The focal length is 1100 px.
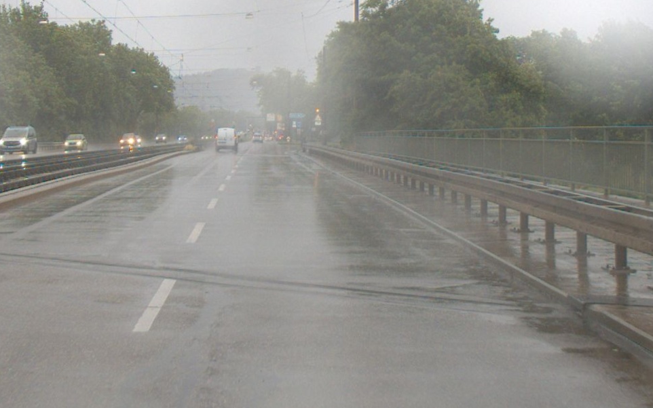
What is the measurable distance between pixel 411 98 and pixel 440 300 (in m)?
60.2

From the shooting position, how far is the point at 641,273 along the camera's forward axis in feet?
36.2

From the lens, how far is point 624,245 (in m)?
10.0

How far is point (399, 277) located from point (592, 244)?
2.46 m

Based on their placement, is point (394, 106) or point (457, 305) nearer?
point (457, 305)

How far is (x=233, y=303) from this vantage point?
9.77 m

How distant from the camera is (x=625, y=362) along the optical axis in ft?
24.2

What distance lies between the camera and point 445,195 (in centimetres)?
2175

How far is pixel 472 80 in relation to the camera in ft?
231

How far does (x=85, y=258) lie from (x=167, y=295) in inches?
127

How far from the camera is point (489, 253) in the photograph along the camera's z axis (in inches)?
520

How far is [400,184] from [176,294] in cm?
1831

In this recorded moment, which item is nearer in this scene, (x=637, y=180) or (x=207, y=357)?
(x=207, y=357)

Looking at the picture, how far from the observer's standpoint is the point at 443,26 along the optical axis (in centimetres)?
7295

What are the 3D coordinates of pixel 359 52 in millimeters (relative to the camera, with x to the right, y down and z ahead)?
(2247, -9830, 74245)

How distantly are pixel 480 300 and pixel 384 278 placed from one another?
4.62 ft

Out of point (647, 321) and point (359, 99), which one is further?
point (359, 99)

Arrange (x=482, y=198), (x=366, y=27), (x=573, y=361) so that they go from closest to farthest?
1. (x=573, y=361)
2. (x=482, y=198)
3. (x=366, y=27)

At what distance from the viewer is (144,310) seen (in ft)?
30.3

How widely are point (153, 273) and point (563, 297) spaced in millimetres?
4169

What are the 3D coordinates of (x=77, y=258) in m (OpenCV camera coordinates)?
(-2.93, 0.61, 12.90)

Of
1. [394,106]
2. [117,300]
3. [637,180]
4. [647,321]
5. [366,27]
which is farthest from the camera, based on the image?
[366,27]

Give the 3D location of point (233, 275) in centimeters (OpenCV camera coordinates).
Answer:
(-95, 70, 1133)
